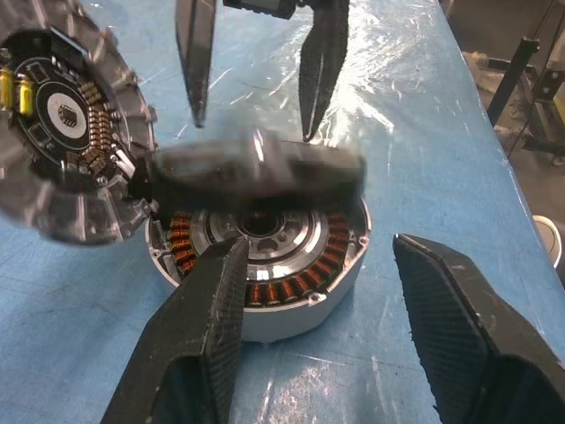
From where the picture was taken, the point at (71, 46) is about 12 centimetres away.
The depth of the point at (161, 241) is 14 centimetres.
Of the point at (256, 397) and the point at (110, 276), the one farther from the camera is the point at (110, 276).
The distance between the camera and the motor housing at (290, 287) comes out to 13 centimetres.
